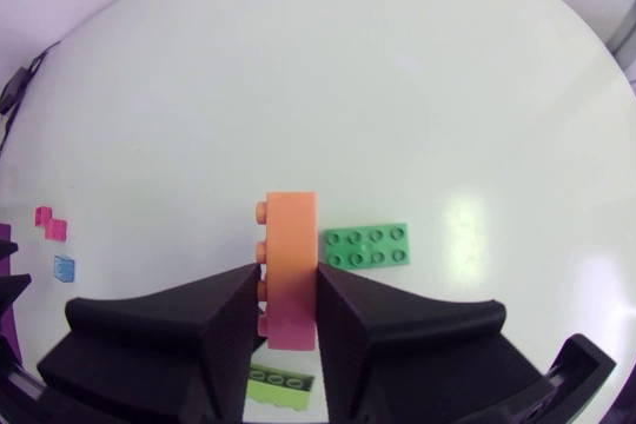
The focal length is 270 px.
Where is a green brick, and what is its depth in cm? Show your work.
Pixel: (359, 246)
Edges: (364, 227), (367, 267)
Size in the image = sqrt((367 - 364)^2 + (267 - 227)^2) = 40 px
Real size ≈ 2.9 cm
Distance from the camera = focal length * real size / size in the image = 270 * 2.9 / 40 = 19.6 cm
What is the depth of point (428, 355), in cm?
4.5
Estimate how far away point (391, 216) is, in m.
0.206
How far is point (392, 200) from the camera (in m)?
0.208
